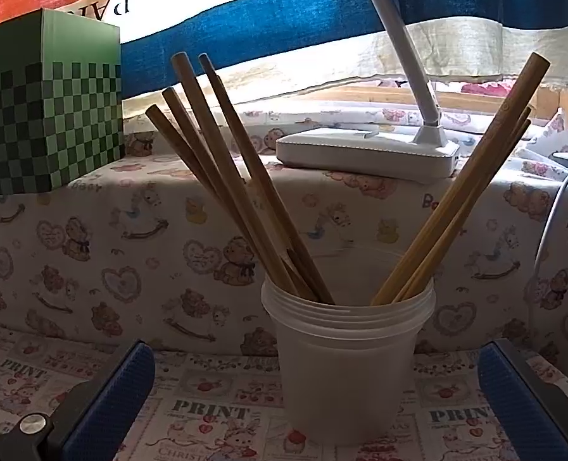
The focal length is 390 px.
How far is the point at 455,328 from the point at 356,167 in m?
0.152

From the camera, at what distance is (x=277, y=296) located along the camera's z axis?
0.194 metres

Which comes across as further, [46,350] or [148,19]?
[148,19]

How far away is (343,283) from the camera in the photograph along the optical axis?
268 millimetres

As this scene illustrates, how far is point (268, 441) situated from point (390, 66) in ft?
0.971

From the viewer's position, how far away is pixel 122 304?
0.291 m

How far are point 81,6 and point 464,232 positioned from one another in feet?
1.459

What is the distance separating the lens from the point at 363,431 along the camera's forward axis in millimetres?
206

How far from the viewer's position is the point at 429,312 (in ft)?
0.614

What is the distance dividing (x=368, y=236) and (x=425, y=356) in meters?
0.115

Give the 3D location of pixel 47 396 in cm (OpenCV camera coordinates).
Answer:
(-18.2, 12.4, 23.6)

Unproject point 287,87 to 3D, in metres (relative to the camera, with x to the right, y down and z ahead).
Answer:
(0.001, -0.131, 0.340)

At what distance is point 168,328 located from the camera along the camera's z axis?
0.970 feet

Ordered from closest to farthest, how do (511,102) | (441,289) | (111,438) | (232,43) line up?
(111,438)
(511,102)
(441,289)
(232,43)

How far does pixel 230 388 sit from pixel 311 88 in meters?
0.263

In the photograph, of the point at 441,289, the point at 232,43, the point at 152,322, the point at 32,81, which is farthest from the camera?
the point at 232,43

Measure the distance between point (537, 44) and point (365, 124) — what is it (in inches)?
7.05

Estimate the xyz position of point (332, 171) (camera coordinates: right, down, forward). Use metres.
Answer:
(0.032, -0.040, 0.259)

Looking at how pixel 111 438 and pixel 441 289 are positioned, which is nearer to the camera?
pixel 111 438

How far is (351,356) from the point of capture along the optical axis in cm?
18.1

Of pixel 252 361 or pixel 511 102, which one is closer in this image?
pixel 511 102

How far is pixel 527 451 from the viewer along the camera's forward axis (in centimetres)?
6.6

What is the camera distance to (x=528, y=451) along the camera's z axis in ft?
0.214
